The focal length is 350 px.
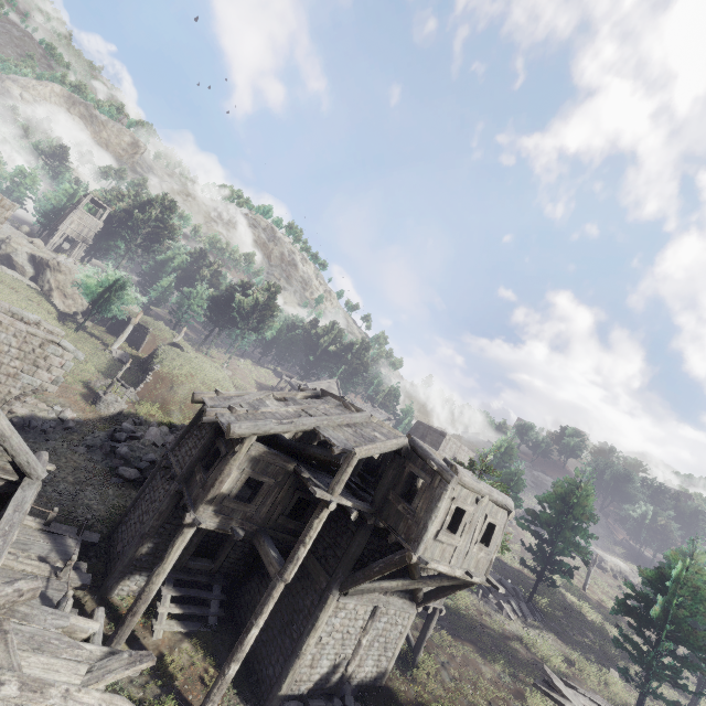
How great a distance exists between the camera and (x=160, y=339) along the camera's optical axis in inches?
1570

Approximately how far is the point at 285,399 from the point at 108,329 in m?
34.3

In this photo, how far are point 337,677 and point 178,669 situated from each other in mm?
5559

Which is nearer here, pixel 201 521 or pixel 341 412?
pixel 201 521

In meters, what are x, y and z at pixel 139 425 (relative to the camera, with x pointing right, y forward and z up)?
(-14.41, 23.83, -4.88)

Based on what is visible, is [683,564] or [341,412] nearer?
[341,412]

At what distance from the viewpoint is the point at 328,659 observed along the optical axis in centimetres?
1258

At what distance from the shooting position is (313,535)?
1148cm

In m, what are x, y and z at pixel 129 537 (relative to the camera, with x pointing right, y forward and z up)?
(-8.70, 13.74, -7.19)

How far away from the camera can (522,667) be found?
19.1 meters

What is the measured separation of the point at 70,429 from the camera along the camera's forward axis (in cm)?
1989

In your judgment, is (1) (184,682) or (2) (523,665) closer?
(1) (184,682)

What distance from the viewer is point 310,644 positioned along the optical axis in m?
11.9

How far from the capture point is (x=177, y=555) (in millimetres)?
11617

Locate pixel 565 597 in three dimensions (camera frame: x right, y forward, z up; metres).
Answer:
(19.91, 33.09, -22.91)

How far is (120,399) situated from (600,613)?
155 feet

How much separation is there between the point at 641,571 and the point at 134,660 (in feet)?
84.5

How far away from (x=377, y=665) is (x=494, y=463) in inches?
1546

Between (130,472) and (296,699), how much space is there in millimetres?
13183

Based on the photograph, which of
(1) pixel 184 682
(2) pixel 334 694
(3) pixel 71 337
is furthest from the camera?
(3) pixel 71 337

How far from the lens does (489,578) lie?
13477 mm

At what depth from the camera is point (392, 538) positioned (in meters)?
11.8

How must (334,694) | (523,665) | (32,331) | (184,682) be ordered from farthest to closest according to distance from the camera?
(523,665)
(32,331)
(334,694)
(184,682)
